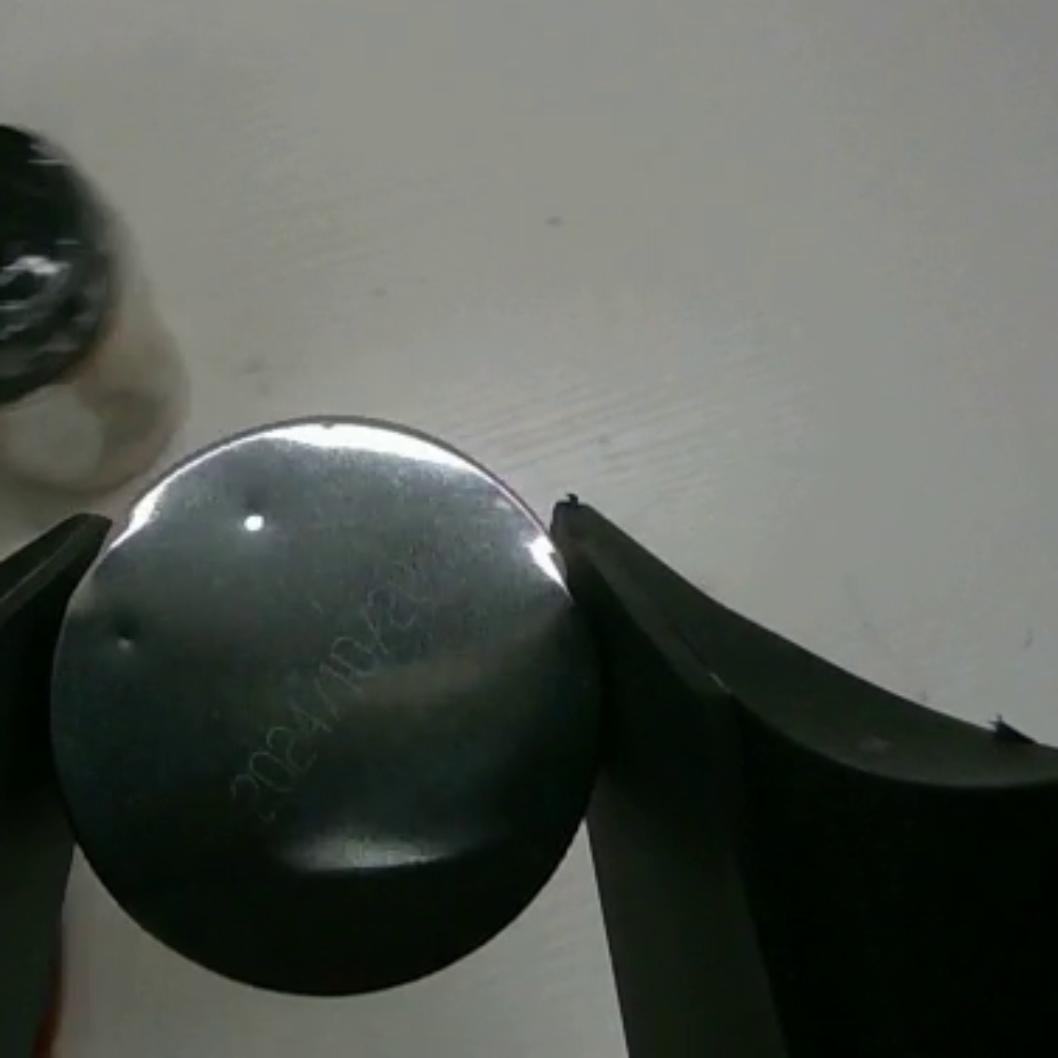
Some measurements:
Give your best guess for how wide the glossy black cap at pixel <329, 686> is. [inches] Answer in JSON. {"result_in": 2.1}
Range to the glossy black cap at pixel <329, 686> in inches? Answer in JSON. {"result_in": 4.2}
